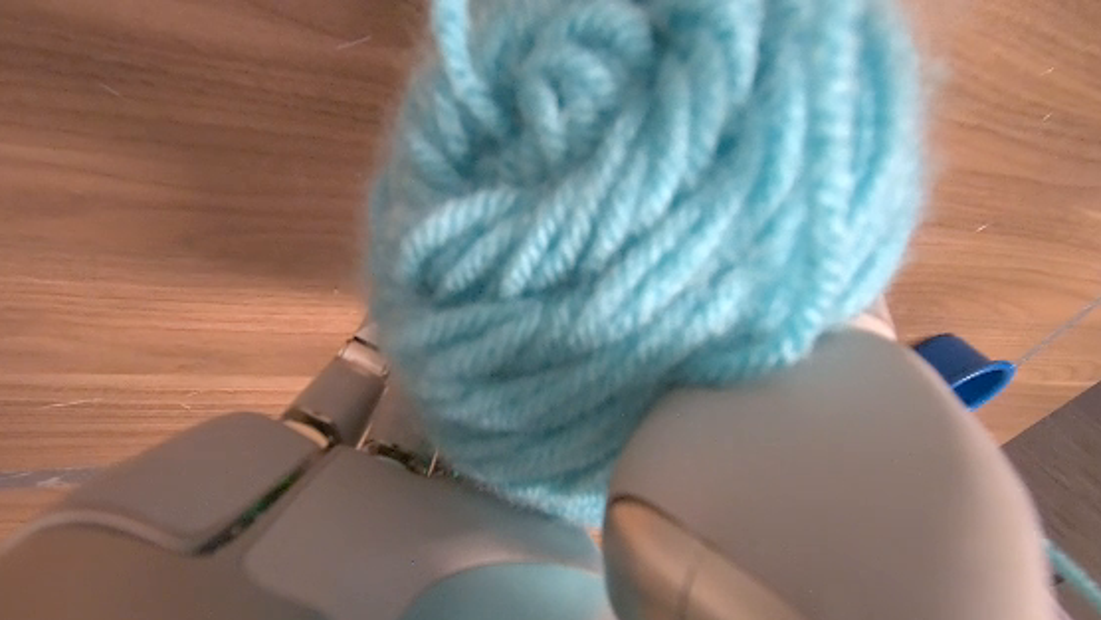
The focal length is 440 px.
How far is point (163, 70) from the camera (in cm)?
16.5
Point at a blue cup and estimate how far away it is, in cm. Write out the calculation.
Location: (979, 375)
Opposite edges: (944, 336), (997, 392)
Size in pixels = sqrt((997 - 944)^2 + (392 - 336)^2) = 77 px
True size ≈ 7.0 cm
Distance = focal length * true size / size in pixels = 440 * 7.0 / 77 = 40.0 cm
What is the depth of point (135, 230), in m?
0.200
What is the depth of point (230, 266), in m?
0.220
